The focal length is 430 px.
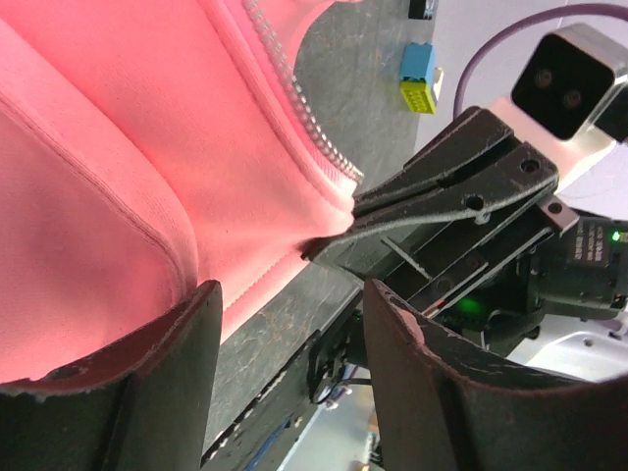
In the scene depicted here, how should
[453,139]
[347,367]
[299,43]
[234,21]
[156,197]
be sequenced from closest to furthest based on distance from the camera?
[234,21], [156,197], [453,139], [299,43], [347,367]

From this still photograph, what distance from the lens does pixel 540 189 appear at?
19.8 cm

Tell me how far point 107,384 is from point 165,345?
0.027 m

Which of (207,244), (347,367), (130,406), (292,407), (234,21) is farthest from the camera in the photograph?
(347,367)

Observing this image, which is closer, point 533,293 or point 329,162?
point 329,162

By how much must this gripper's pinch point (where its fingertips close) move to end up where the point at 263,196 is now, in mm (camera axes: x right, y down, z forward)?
(-8, -31, -17)

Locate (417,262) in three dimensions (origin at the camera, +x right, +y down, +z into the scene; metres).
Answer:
(0.050, 0.013, 0.210)

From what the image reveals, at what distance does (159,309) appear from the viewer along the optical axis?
14.7 centimetres

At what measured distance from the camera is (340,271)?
0.601 ft

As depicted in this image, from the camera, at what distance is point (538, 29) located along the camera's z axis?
0.598 m

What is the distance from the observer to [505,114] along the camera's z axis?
226 millimetres

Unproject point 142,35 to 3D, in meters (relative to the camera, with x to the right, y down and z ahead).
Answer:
(-0.042, -0.049, 0.102)

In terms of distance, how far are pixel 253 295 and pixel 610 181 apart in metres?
0.640

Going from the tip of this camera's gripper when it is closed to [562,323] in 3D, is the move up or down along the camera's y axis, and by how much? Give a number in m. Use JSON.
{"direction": "down", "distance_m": 0.045}

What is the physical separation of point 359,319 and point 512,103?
33.1 centimetres

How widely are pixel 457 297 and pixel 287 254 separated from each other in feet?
0.340

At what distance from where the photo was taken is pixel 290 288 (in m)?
0.352

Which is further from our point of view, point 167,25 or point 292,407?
point 292,407

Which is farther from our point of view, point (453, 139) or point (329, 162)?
point (453, 139)

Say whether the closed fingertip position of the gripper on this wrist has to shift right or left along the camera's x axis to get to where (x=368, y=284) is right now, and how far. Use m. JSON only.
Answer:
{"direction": "right", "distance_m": 0.026}

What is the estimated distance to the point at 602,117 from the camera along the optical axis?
0.684 feet

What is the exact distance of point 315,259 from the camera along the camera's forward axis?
0.531 ft

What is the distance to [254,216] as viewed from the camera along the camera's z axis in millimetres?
137

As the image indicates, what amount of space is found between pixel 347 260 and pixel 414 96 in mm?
424

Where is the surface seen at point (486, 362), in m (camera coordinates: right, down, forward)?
(0.032, 0.024, 0.080)

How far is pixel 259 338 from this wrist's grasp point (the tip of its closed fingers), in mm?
182

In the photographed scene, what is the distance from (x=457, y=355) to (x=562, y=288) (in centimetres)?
21.8
